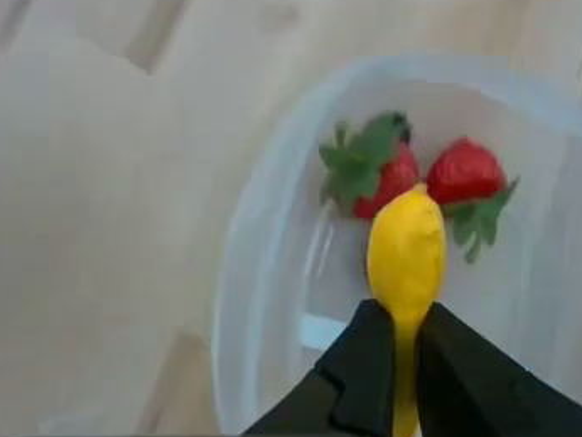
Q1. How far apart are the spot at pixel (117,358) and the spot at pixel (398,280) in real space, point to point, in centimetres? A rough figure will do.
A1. About 13 centimetres.

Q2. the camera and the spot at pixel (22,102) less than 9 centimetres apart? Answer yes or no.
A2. No.

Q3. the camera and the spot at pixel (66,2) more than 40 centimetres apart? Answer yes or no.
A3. No.

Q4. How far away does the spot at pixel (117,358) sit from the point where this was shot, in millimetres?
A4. About 195 millimetres.

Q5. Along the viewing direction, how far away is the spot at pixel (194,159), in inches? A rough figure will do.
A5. About 8 inches.

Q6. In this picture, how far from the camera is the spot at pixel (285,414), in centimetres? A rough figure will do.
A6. About 6 centimetres.

